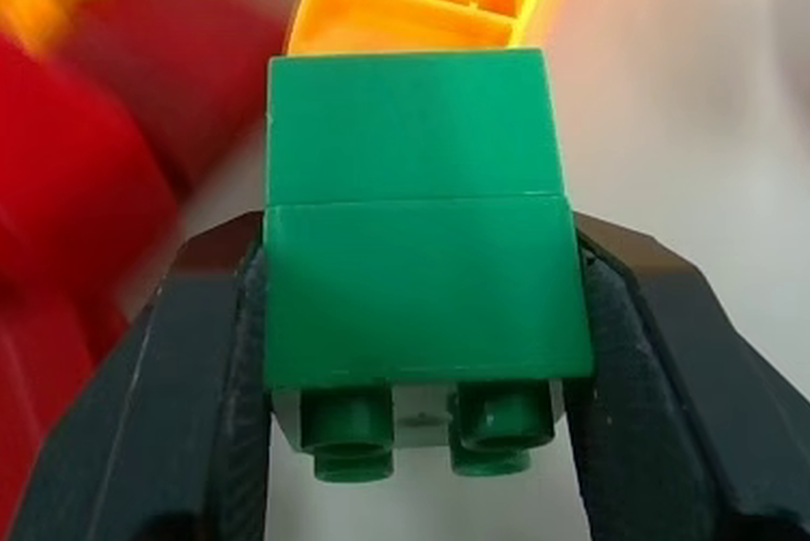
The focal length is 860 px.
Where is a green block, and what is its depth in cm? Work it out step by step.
Position in the image: (429, 126)
Endpoints: (267, 132), (551, 121)
Size in pixels = sqrt((551 - 267)^2 + (132 - 121)^2) = 284 px
Physical size ≈ 3.1 cm
Distance = focal length * physical size / size in pixels = 860 * 3.1 / 284 = 9.4 cm
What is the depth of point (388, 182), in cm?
9.0
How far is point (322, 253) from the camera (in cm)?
8.7
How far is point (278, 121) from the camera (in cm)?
9.5
